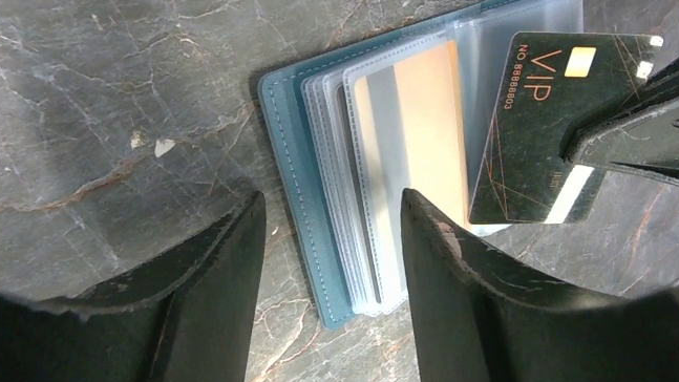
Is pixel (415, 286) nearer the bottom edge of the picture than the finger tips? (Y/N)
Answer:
Y
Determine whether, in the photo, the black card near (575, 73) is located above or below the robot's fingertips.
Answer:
Above
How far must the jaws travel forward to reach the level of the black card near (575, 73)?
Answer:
Roughly 4.2 centimeters
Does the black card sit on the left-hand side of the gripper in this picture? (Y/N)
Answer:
N
